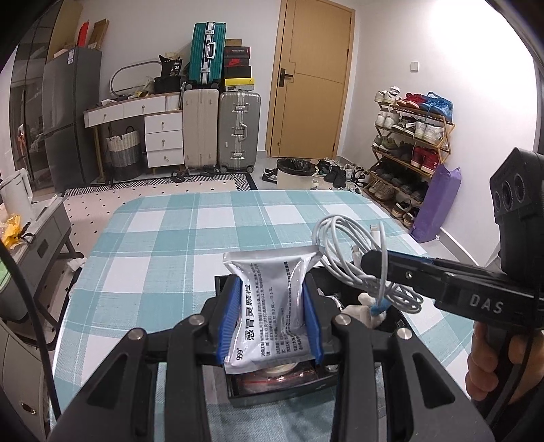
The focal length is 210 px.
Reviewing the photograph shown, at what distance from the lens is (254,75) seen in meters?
1.74

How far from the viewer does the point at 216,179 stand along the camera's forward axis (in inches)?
67.36

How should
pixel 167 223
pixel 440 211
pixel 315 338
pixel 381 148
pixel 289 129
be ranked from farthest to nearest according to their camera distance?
pixel 289 129, pixel 381 148, pixel 440 211, pixel 167 223, pixel 315 338

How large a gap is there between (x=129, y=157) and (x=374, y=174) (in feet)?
7.40

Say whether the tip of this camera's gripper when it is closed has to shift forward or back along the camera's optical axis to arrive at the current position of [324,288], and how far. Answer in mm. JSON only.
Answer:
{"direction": "forward", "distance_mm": 117}

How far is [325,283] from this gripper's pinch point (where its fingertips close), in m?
0.14

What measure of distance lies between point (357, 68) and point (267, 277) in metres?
2.73

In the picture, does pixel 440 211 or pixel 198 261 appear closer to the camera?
pixel 198 261

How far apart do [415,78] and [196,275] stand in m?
2.09

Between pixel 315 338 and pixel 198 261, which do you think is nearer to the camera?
pixel 315 338

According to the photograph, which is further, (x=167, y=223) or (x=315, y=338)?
(x=167, y=223)

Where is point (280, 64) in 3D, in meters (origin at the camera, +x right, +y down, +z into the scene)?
(0.098, -1.693, 1.712)

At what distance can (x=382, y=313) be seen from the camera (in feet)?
0.60

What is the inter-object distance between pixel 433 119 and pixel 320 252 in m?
1.65

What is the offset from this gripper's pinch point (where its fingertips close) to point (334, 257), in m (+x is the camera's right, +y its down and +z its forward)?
(0.052, -0.009, 0.034)

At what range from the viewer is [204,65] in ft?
4.14

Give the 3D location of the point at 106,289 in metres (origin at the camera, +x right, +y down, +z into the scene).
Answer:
(-0.246, 0.095, 0.231)

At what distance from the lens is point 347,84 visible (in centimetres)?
192.3

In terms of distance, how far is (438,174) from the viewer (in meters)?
1.00

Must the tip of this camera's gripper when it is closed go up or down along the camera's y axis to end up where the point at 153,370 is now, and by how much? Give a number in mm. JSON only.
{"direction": "down", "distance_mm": 20}

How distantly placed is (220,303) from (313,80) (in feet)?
8.13

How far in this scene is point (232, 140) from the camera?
5.444 feet

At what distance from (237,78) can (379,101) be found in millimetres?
1218

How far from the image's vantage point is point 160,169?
5.732 feet

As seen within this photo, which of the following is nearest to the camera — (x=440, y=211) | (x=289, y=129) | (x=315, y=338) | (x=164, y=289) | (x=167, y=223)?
(x=315, y=338)

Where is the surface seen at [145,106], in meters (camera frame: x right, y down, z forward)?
(-1.035, -0.989, 1.283)

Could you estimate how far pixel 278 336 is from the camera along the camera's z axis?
0.10 meters
